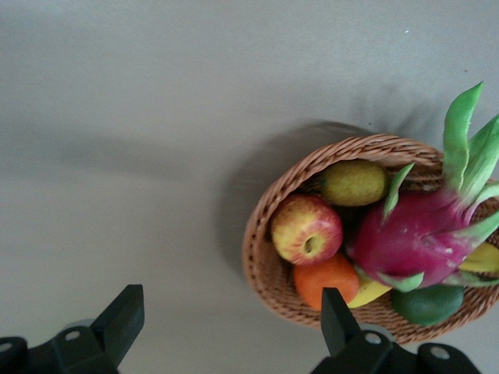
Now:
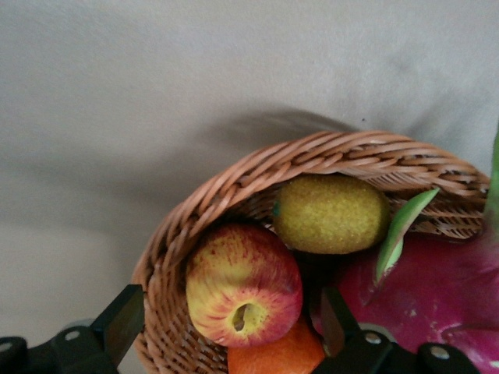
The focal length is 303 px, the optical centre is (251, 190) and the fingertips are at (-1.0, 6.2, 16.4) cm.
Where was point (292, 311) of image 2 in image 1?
[338, 239]
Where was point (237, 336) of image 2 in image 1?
[307, 257]
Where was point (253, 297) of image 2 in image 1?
[317, 231]
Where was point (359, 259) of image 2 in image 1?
[373, 208]
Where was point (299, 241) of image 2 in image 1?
[339, 199]
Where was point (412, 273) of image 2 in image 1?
[404, 211]
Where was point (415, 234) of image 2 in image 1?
[405, 191]
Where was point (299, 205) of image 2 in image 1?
[338, 178]
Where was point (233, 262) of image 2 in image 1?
[304, 213]
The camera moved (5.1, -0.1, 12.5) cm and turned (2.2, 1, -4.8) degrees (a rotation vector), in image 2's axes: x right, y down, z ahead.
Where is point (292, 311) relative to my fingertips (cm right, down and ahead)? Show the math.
Match in image 1: (338, 239)
Lens distortion: small
With the camera's turn undone = (338, 239) rotated by (-2.2, -1, 4.8) degrees = (328, 258)
Shift in y = 258 - 311 = -53 px
Pixels from centre = 258 - 190 = 68 px
Depth = (focal length * move down - pixels from centre * move ahead) / shift = (303 * (-0.1) - 68 * 12.5) / (-53) = (-30.3 - 850) / (-53) = -880.3 / (-53) = 16.6 cm
Right of the camera = (x - centre x) * depth / focal length = (292 - 251) * 16.6 / 303 = 2.2 cm
Down from the camera = (y - centre y) * depth / focal length = (311 - 190) * 16.6 / 303 = 6.6 cm
Offset = (right, down, depth) - fingertips = (2.2, 6.6, 16.6) - (-1.0, 6.2, 16.4) = (3.2, 0.4, 0.2) cm
If I closed now, would that point be between the fingertips? maybe
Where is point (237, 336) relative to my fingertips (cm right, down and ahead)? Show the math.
Match in image 1: (307, 257)
Lens distortion: small
With the camera's turn undone = (307, 257) rotated by (-2.2, -1, 4.8) degrees = (296, 273)
Shift in y = 273 - 336 = -63 px
Pixels from centre = 273 - 190 = 83 px
Depth = (focal length * move down - pixels from centre * move ahead) / shift = (303 * (-0.1) - 83 * 12.5) / (-63) = (-30.3 - 1037.5) / (-63) = -1067.8 / (-63) = 16.9 cm
Right of the camera = (x - centre x) * depth / focal length = (237 - 251) * 16.9 / 303 = -0.8 cm
Down from the camera = (y - centre y) * depth / focal length = (336 - 190) * 16.9 / 303 = 8.1 cm
Offset = (right, down, depth) - fingertips = (-0.8, 8.1, 16.9) - (-1.0, 6.2, 16.4) = (0.2, 1.9, 0.5) cm
If I closed now, would that point be between the fingertips? no
